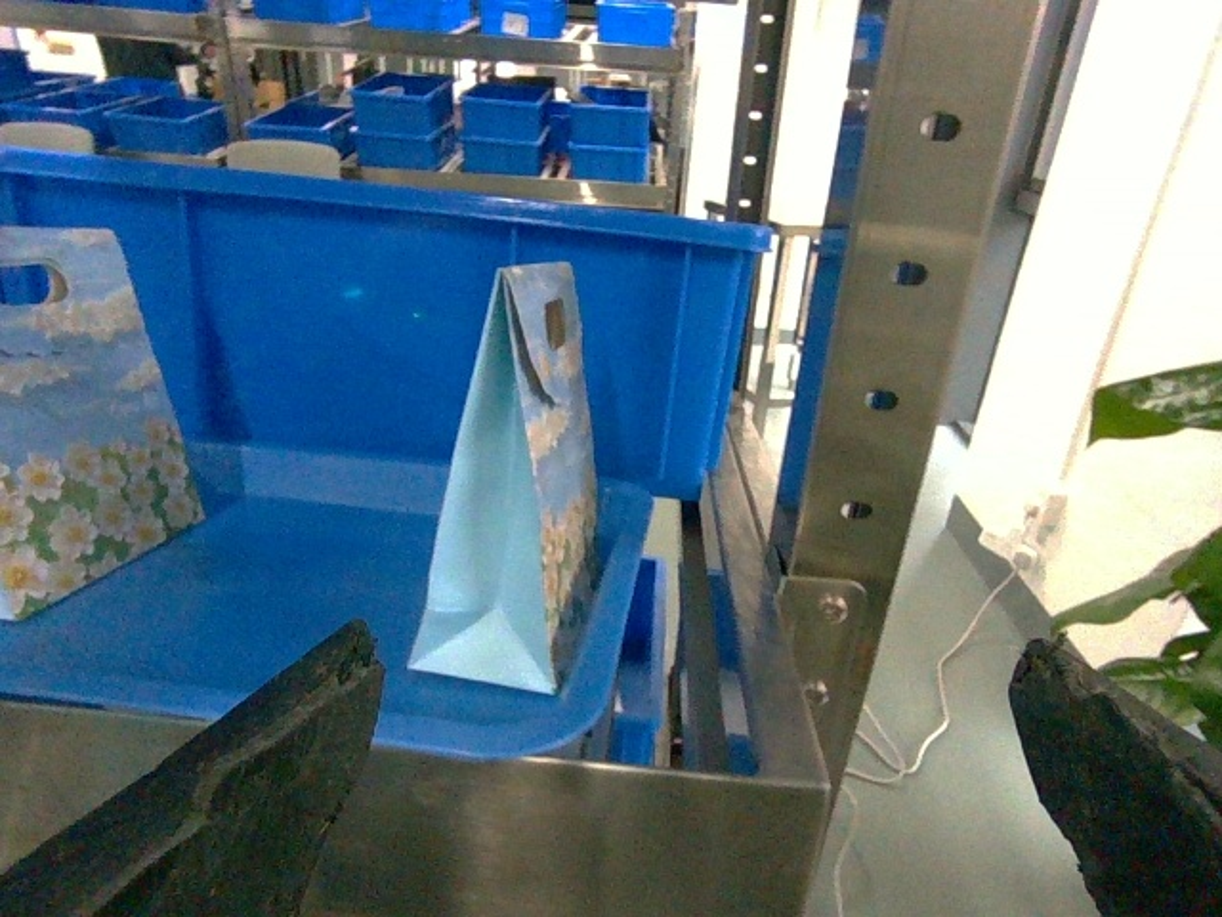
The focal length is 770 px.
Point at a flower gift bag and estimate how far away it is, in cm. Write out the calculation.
Position in the image: (86, 440)
Opposite edges: (102, 230), (102, 575)
Size in pixels = 575 - 230 = 345 px
True size ≈ 16.6 cm
Distance from the camera = focal length × true size / size in pixels = 770 × 16.6 / 345 = 37.0 cm
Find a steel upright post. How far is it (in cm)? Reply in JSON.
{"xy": [917, 344], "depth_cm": 28.8}
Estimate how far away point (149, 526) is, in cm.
38.0
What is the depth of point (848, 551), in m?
0.33
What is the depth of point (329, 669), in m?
0.09
